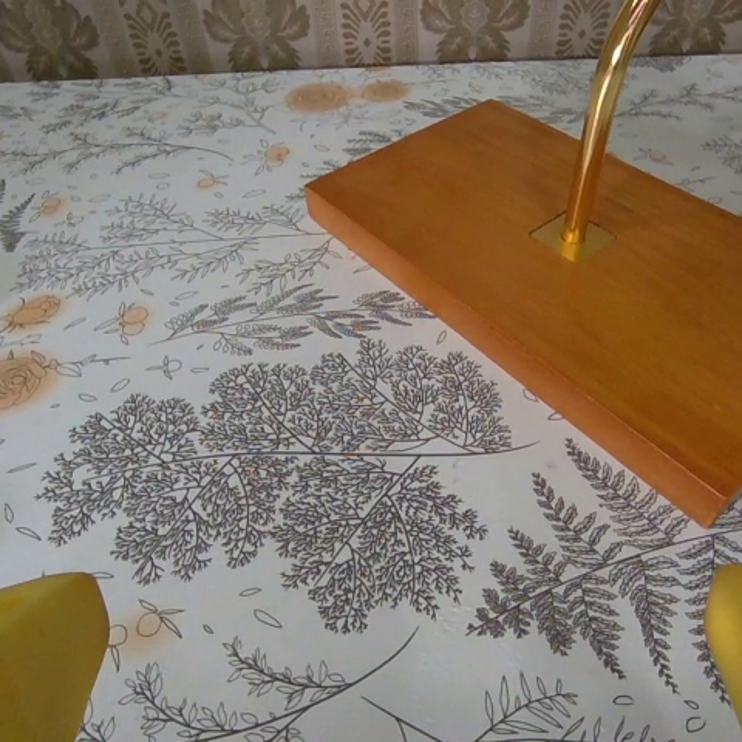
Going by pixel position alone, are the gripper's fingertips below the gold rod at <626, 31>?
Yes.
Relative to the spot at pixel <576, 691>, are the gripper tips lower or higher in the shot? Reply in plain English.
The gripper tips are higher in the shot.
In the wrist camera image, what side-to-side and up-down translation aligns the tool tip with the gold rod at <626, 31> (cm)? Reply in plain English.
7.1 centimeters to the right and 8.9 centimeters up to line up with the gold rod at <626, 31>.
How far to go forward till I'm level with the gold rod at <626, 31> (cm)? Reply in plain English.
Around 14.3 centimeters forward.
